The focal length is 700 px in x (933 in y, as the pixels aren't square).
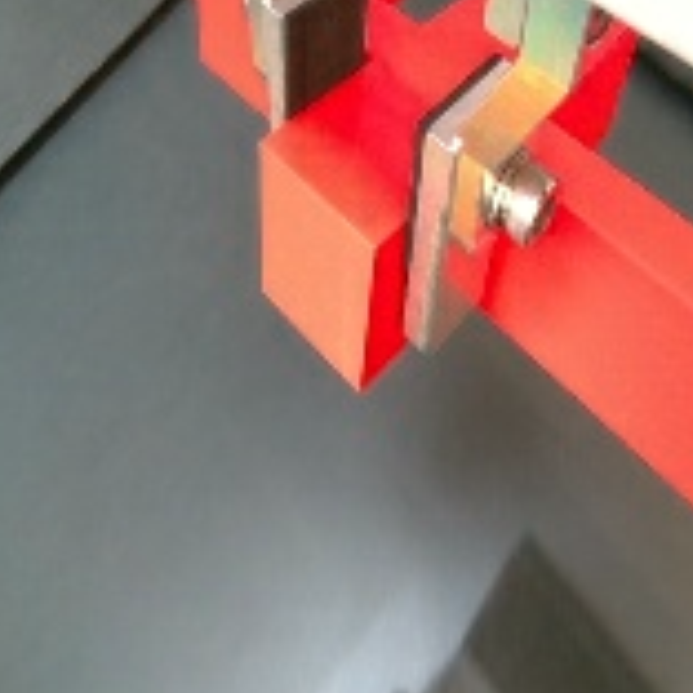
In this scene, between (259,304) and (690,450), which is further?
(259,304)

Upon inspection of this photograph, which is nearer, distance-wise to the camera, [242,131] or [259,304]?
[259,304]

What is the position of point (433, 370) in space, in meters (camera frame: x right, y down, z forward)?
(0.033, 0.007, 0.267)

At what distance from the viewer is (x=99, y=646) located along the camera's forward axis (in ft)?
0.84

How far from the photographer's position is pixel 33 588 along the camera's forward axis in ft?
0.89

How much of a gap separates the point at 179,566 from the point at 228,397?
0.05 metres

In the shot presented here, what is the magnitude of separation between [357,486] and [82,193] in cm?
18.1

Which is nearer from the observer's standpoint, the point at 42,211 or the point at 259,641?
the point at 259,641

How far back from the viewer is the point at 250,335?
28.9cm

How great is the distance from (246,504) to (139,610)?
5.0 centimetres

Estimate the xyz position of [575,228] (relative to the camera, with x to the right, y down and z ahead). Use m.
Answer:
(0.046, -0.018, 0.143)

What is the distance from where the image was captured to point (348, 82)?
16.0 centimetres

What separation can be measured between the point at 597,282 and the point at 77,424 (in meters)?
0.23

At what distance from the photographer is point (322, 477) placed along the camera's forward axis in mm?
262

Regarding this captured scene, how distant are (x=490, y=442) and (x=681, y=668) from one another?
0.267 feet

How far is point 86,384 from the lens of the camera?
0.30 meters

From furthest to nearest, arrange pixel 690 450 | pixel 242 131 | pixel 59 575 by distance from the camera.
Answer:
pixel 242 131
pixel 59 575
pixel 690 450

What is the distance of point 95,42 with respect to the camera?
349mm

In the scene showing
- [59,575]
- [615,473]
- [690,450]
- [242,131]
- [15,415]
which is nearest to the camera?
[690,450]

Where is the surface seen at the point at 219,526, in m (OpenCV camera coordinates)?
(-0.048, 0.052, 0.264)

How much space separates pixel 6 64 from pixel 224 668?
0.24 metres

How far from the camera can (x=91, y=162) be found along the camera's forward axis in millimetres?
341

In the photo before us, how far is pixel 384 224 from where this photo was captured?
0.448 ft
